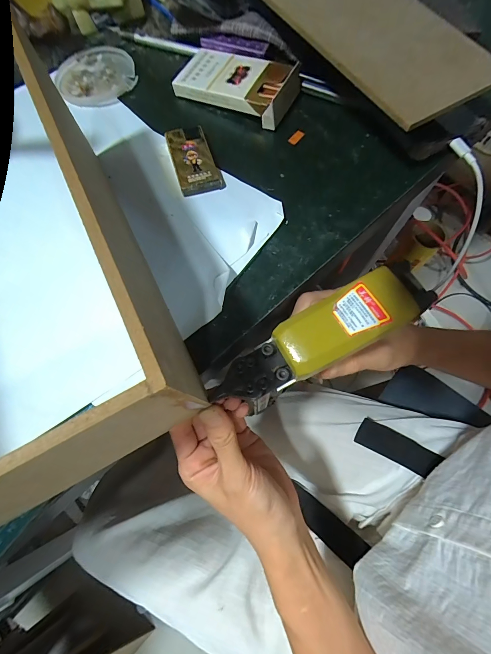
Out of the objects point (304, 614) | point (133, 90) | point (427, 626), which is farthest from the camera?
point (133, 90)

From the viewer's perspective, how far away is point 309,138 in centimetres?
27.8

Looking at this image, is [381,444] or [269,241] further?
[381,444]

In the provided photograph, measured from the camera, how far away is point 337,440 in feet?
1.22

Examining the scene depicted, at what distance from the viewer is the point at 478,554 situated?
0.662ft

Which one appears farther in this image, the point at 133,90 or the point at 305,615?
the point at 133,90

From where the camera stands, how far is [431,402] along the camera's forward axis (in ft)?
1.62

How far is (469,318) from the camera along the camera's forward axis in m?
1.01

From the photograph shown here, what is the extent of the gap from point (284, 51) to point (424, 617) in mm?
484

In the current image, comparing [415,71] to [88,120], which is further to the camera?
[88,120]

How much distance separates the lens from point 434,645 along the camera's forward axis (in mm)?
179

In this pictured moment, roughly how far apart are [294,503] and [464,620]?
12.0 cm

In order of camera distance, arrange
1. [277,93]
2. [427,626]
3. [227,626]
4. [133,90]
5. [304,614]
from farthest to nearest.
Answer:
[227,626] → [133,90] → [277,93] → [304,614] → [427,626]

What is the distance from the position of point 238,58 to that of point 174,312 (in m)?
0.26

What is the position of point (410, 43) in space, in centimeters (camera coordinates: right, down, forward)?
(12.7, -21.9, 23.1)

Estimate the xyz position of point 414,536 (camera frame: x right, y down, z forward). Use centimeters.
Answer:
(14.6, 18.1, 25.9)

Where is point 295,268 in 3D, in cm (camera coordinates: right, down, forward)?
(3.9, -4.6, 23.7)

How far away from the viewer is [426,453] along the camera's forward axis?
0.35m

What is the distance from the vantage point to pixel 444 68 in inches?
9.34

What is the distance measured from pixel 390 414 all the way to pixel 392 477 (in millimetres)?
79

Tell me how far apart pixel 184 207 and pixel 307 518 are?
1.282 feet

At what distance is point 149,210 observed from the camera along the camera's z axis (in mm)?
252

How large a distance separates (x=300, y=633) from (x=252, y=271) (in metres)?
0.26
